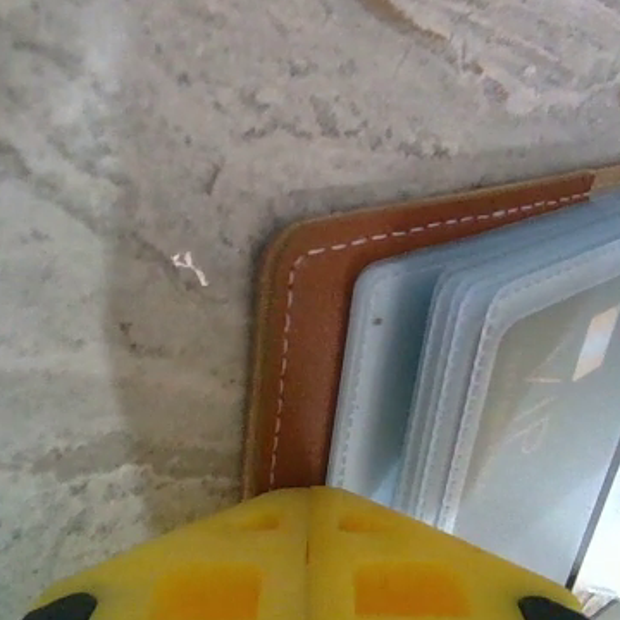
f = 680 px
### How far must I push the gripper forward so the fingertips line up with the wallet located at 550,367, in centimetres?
1.2

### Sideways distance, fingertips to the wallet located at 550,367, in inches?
right: 1.4

